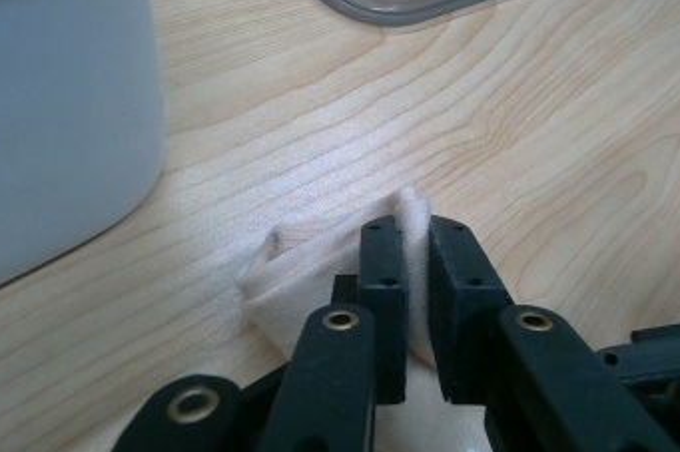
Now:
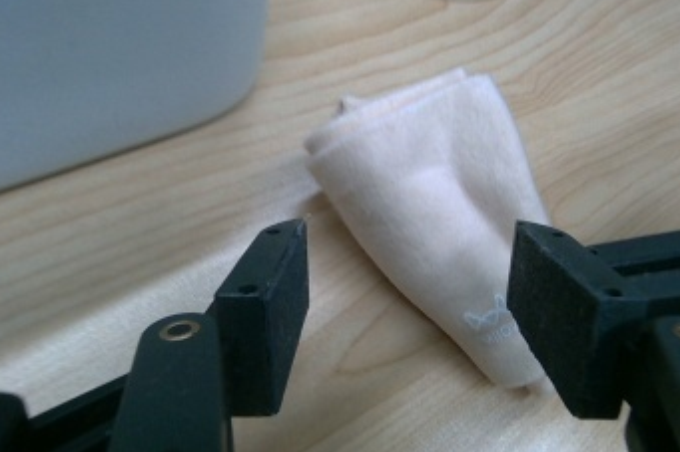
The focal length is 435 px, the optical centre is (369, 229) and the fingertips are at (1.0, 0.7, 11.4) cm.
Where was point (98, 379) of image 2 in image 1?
out of view
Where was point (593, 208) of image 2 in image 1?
[559, 268]
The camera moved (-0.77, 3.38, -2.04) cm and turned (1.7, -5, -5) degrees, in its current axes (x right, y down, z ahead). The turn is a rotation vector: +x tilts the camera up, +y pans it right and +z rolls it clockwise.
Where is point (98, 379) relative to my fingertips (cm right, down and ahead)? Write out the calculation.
Same point in image 1: out of view, so can't triangulate
Depth by eye ≈ 10.2 cm
Right of the camera = (x − centre x) × depth ÷ focal length = (98 − 369) × 10.2 ÷ 435 = -6.4 cm
Down from the camera = (y − centre y) × depth ÷ focal length = (379 − 229) × 10.2 ÷ 435 = 3.5 cm
From the fingertips = (right, down, depth) − fingertips = (-6.4, 3.5, 10.2) − (1.0, 0.7, 11.4) = (-7.4, 2.8, -1.2) cm
Between the fingers? no
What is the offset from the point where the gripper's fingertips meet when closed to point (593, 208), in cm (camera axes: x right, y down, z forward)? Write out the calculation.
Same point in image 1: (559, 268)
Lens distortion: small
With the camera's turn undone = (559, 268) rotated by (-1.7, 5, 5) degrees = (602, 302)
Disparity in y = 302 − 208 = 94 px
Pixels from centre = 302 − 229 = 73 px
Depth = (focal length × move down − pixels from centre × move ahead) ÷ disparity = (435 × 3.38 − 73 × (-2.04)) ÷ 94 = (1470.3 − (-148.92)) ÷ 94 = 1619.22 ÷ 94 = 17.2 cm
Right of the camera = (x − centre x) × depth ÷ focal length = (593 − 369) × 17.2 ÷ 435 = 8.9 cm
Down from the camera = (y − centre y) × depth ÷ focal length = (208 − 229) × 17.2 ÷ 435 = -0.8 cm
From the fingertips = (right, down, depth) − fingertips = (8.9, -0.8, 17.2) − (1.0, 0.7, 11.4) = (7.9, -1.5, 5.8) cm
Between the fingers? no
